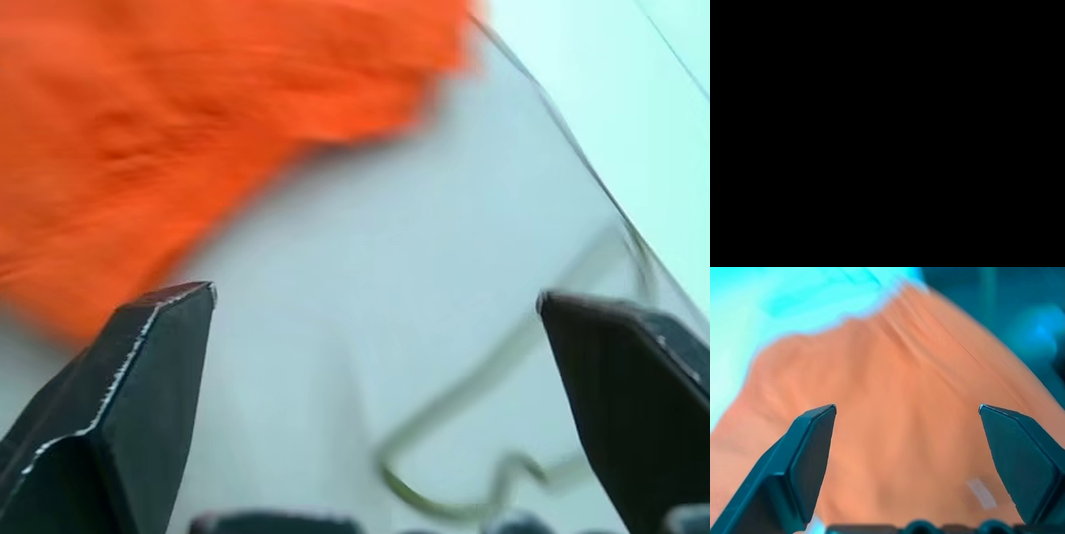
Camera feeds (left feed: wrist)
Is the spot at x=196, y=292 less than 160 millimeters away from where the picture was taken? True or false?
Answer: true
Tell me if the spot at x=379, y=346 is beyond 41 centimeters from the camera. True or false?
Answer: false
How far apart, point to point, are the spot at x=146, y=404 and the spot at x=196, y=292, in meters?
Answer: around 0.029 meters
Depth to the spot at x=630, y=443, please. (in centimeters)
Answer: around 7.5 centimeters
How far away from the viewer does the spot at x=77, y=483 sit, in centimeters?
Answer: around 5.7 centimeters
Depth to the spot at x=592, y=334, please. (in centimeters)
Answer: around 8.4 centimeters
